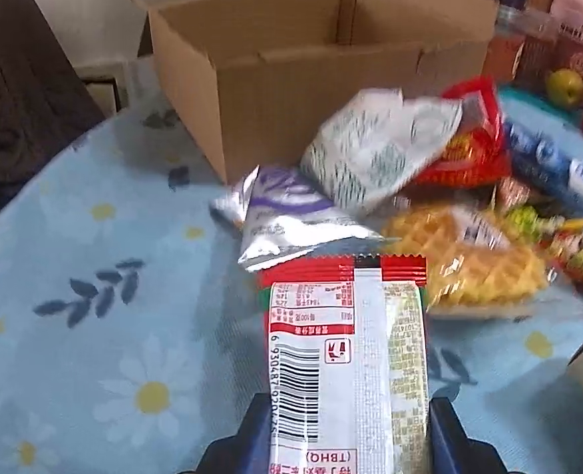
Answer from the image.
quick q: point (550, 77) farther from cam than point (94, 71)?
no
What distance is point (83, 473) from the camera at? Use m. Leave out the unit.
0.132
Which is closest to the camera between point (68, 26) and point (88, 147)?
point (88, 147)
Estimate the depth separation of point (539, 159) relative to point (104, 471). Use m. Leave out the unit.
0.084
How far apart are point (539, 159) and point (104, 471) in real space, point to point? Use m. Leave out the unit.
0.285
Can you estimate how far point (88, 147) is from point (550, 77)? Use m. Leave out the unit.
0.516
